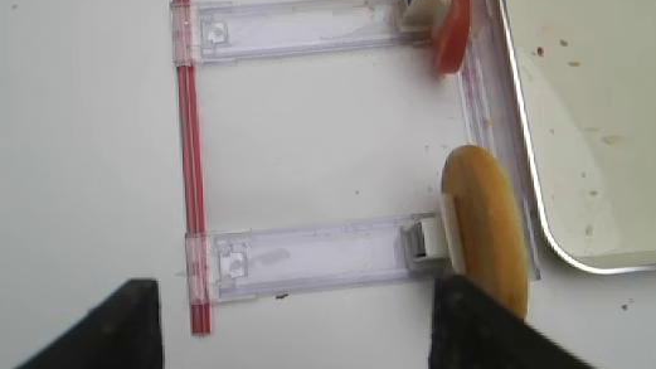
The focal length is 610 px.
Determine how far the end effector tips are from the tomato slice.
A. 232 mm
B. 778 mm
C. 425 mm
A
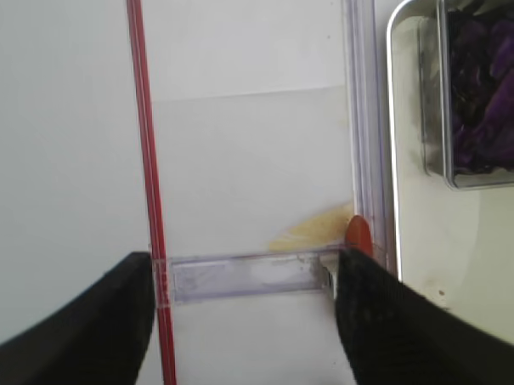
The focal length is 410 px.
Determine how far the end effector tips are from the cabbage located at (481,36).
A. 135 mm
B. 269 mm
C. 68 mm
B
